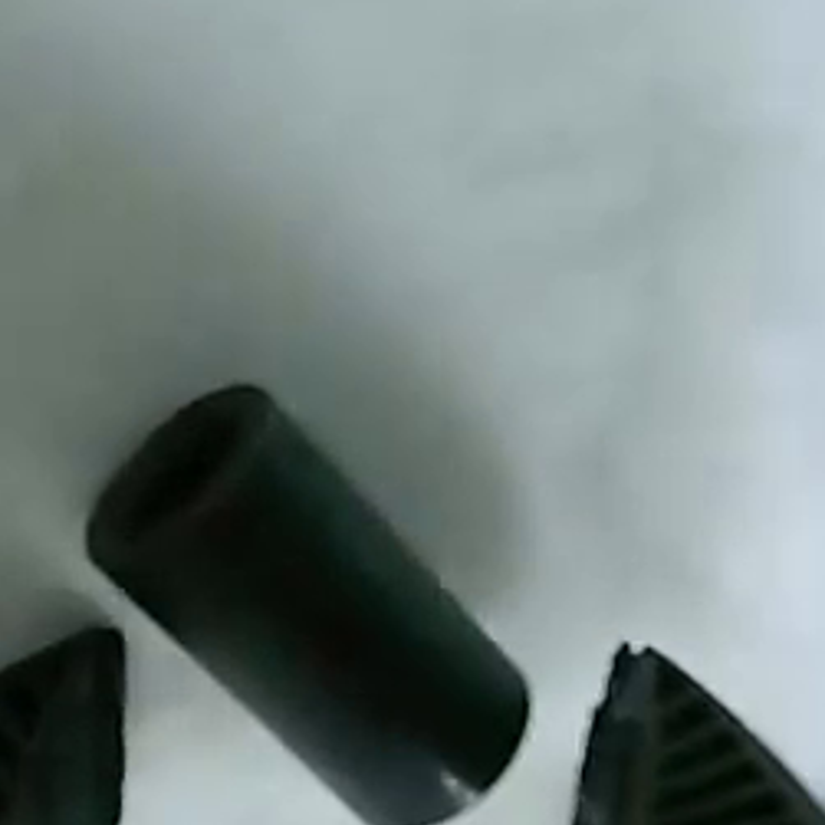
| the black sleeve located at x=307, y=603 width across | 2.0 cm |
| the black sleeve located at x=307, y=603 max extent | 4.3 cm |
